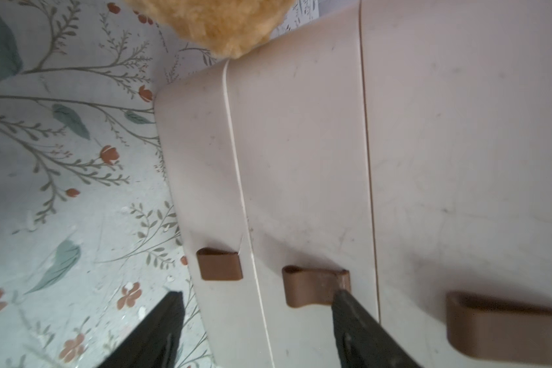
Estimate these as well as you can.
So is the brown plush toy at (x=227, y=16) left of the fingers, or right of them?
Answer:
Left.
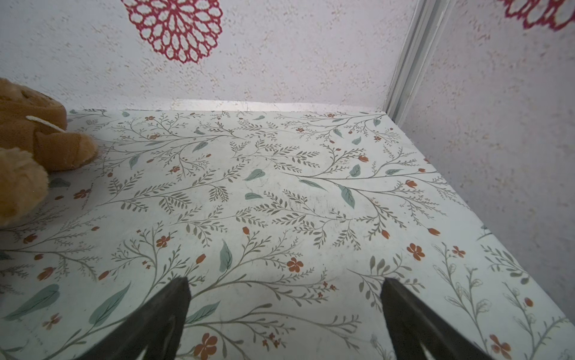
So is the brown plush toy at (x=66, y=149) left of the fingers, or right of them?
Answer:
Left.
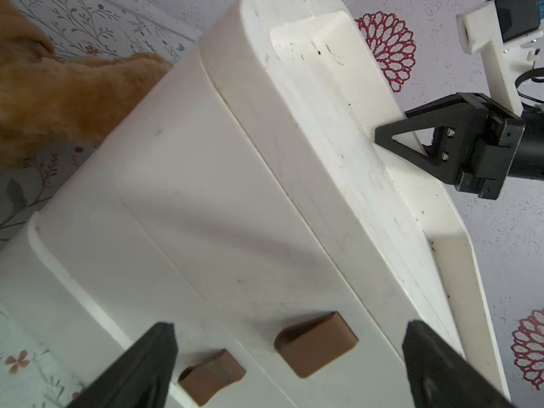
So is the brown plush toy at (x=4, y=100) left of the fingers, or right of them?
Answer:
Left.
